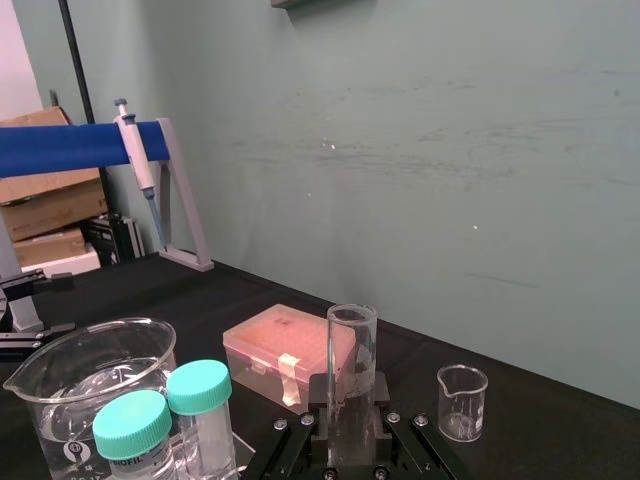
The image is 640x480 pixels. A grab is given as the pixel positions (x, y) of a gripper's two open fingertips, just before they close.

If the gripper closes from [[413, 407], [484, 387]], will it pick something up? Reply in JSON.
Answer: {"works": true}

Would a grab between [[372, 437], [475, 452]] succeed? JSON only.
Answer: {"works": false, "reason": "misses"}

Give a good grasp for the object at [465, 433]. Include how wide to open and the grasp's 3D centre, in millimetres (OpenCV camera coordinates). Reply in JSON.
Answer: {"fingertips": [[423, 401], [498, 414]], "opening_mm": 60, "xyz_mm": [114, 135, 328]}

